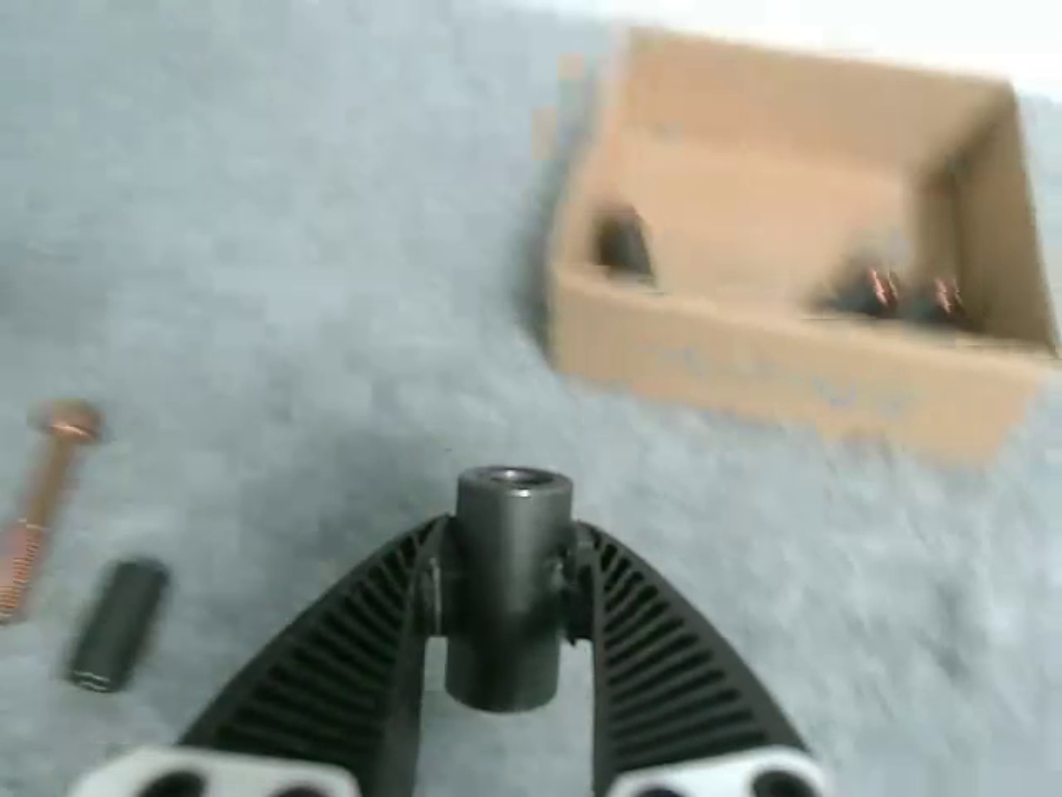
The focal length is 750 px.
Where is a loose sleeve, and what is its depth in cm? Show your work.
Position in the image: (118, 621)
Opposite edges: (90, 611), (148, 637)
Size in pixels = √((148 - 90)² + (637 - 611)²) = 64 px
Physical size ≈ 1.7 cm
Depth = focal length × physical size / size in pixels = 750 × 1.7 / 64 = 19.9 cm
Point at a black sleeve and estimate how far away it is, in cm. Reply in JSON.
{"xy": [506, 512], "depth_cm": 11.0}
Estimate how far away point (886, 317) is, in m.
0.269
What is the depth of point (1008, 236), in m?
0.271
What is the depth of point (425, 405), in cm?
26.5
